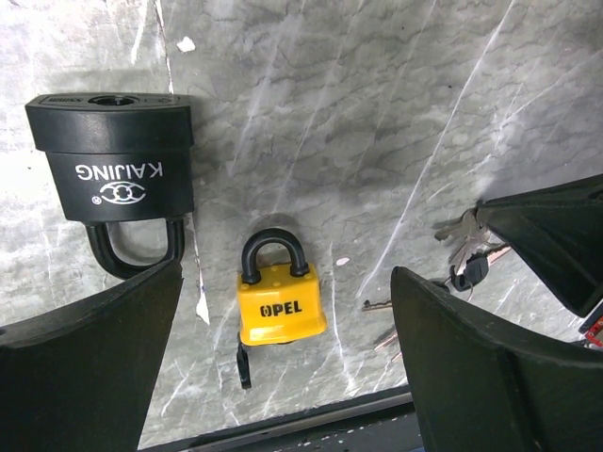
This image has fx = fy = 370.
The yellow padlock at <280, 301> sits 0.195 m from the camera.
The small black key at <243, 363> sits 0.219 m from the camera.
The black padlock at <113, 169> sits 0.142 m from the camera.
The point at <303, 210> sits 0.204 m from the camera.
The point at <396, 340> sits 0.276 m from the camera.
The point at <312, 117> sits 0.181 m from the camera.
